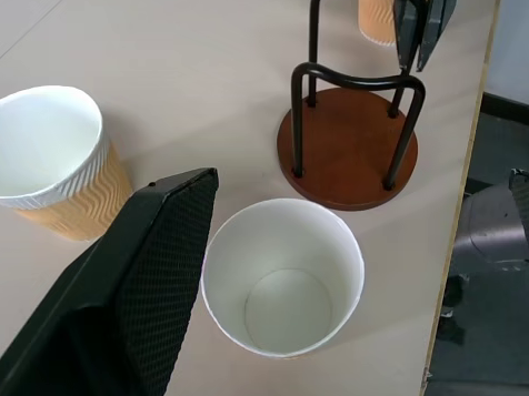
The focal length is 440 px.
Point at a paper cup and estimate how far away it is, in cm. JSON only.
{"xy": [38, 153], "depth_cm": 27.0}
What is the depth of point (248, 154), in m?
0.333
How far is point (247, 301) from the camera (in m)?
0.271
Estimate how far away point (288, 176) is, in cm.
31.5
